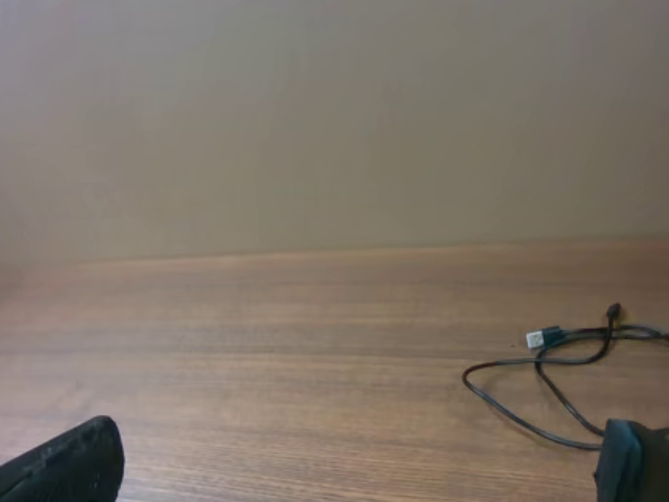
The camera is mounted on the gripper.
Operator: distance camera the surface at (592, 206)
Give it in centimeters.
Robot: 55.7 centimeters.
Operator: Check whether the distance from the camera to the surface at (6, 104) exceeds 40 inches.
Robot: No.
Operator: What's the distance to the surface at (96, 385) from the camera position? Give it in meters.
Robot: 0.491 meters.
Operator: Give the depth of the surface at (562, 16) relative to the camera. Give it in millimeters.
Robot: 486 millimeters.
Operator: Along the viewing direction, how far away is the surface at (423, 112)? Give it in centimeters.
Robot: 56.8 centimeters.
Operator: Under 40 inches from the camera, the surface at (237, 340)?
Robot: Yes.
